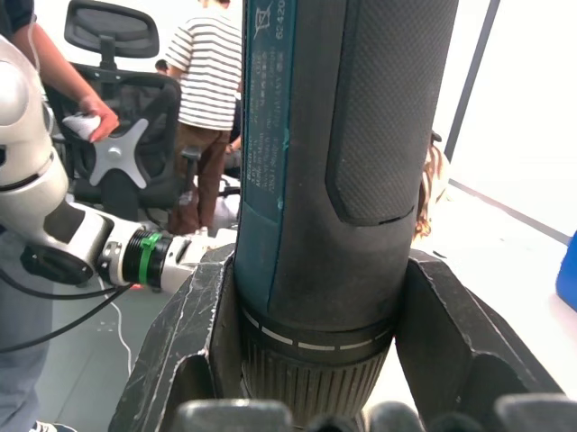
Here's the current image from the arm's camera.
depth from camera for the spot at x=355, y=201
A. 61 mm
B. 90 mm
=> A
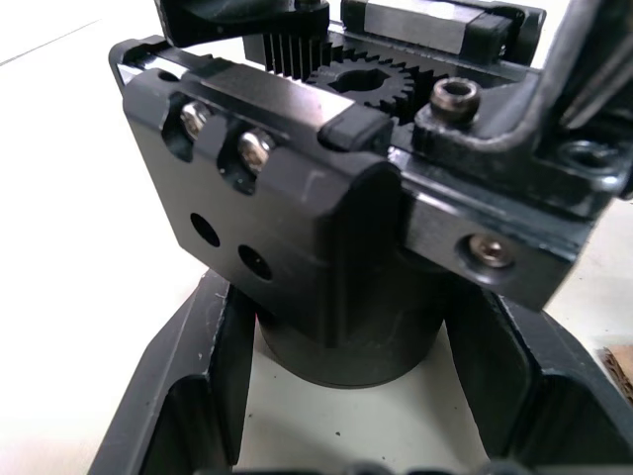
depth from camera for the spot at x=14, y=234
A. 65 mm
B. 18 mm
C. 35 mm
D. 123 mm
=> D
